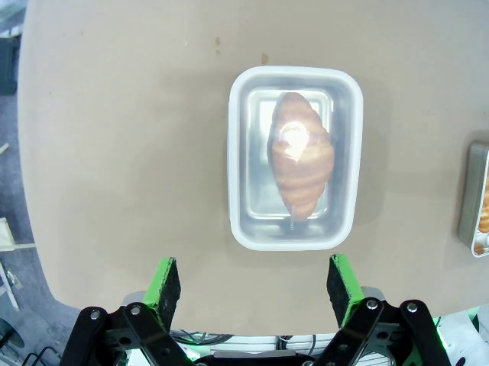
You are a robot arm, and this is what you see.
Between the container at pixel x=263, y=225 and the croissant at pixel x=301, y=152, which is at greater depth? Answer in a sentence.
Depth comparison of the container at pixel x=263, y=225 and the croissant at pixel x=301, y=152: the farther is the container.
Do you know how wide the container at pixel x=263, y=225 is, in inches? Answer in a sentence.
The container at pixel x=263, y=225 has a width of 5.6 in.
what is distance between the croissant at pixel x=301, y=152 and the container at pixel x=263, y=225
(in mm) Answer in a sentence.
The 3D distance between the croissant at pixel x=301, y=152 and the container at pixel x=263, y=225 comes to 116 mm.
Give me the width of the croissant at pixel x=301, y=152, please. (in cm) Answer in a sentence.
A grasp on the croissant at pixel x=301, y=152 requires a jaw opening of about 6.8 cm.
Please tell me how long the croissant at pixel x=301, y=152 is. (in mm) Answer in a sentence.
Along its longest axis, the croissant at pixel x=301, y=152 measures 128 mm.
